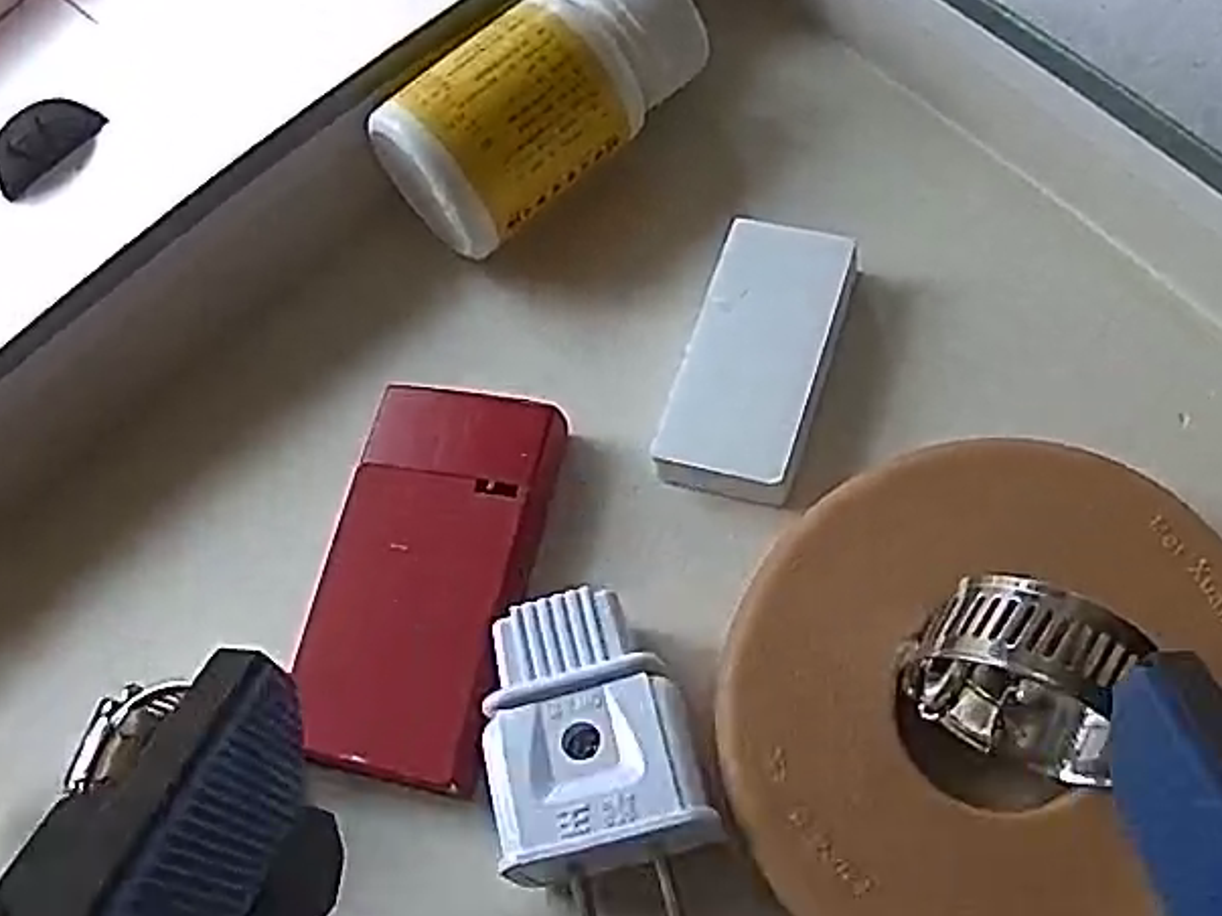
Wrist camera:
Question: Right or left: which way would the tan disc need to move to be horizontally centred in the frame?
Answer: Left.

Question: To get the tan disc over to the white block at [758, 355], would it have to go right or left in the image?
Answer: Left.

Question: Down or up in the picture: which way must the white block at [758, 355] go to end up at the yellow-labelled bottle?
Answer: Up.

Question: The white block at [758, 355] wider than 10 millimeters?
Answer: Yes.

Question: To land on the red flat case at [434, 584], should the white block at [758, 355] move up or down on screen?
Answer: Down.

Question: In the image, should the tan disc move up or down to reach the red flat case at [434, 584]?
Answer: Up.

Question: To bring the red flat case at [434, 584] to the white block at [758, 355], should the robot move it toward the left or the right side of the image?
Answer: Right.

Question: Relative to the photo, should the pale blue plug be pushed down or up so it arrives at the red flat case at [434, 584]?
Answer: Up.

